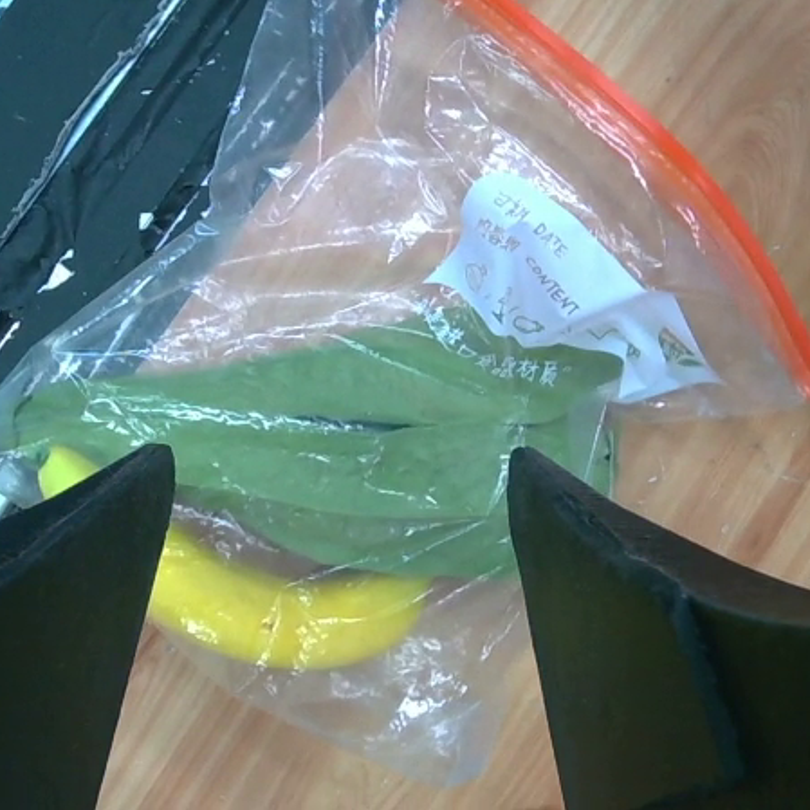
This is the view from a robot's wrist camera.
Question: If the items were numbered upward starting from the bottom of the picture, which of the yellow banana at [267, 621] or the white label at [527, 266] gets the smaller number? Format: JSON
Answer: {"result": "the yellow banana"}

Question: If you packed items into a bag while scanning the picture left to right, would the white label at [527, 266] go in after the yellow banana at [267, 621]? Format: JSON
Answer: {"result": "yes"}

Question: To pass between the white label at [527, 266] and the yellow banana at [267, 621] without going around either, which side of the yellow banana at [267, 621] should the fingers skim past, right or left? Format: JSON
Answer: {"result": "right"}

